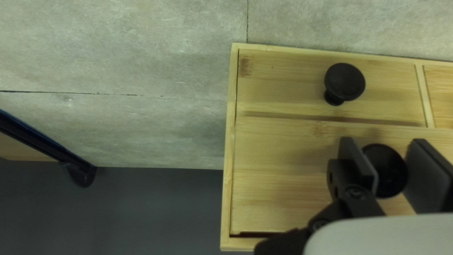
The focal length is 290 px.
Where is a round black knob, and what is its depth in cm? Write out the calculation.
Location: (390, 170)
Edge pixels: (379, 143), (395, 195)
Span in the image = sqrt((395 - 379)**2 + (195 - 143)**2) = 54 px
Real span ~ 2.8 cm
Depth = focal length * real span / span in the image = 290 * 2.8 / 54 = 15.0 cm
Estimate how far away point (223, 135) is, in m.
0.440
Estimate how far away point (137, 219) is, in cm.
60.8
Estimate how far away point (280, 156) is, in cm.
18.0
